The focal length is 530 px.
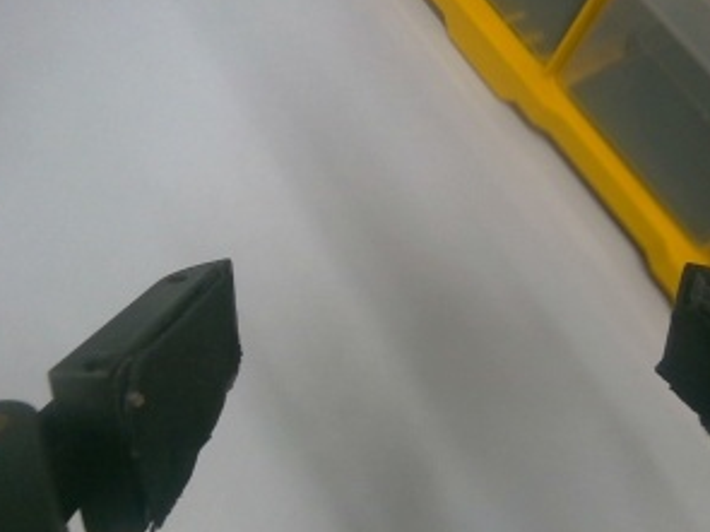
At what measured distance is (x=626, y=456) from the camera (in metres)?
0.212

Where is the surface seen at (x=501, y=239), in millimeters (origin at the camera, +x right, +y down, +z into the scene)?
(70, -13, 244)

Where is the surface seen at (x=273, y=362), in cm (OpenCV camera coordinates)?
(-3.2, 3.8, 20.9)

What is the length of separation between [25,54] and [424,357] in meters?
0.226

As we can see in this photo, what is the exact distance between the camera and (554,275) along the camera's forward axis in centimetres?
24.0

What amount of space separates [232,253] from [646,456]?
0.641ft

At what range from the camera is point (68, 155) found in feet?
0.762

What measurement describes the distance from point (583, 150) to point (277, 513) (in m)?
0.208

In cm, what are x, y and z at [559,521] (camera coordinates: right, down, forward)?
(8.0, 10.0, 19.9)

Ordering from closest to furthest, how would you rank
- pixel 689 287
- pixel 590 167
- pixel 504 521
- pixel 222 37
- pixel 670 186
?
1. pixel 689 287
2. pixel 504 521
3. pixel 670 186
4. pixel 590 167
5. pixel 222 37

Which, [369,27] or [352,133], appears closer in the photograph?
[352,133]

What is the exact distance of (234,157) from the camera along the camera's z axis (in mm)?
242

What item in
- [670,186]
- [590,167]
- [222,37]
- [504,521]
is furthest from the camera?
[222,37]

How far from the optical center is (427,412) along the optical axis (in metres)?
0.209

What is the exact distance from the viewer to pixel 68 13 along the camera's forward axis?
0.261m

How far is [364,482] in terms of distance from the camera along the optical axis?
196 millimetres

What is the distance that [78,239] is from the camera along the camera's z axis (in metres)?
0.219

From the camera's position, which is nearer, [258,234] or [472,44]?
[258,234]

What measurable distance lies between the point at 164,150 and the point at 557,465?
0.705 feet

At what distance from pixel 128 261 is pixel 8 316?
1.77 inches

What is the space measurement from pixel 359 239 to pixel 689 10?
0.153 metres

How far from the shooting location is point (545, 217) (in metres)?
0.252

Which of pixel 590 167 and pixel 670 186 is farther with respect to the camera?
pixel 590 167
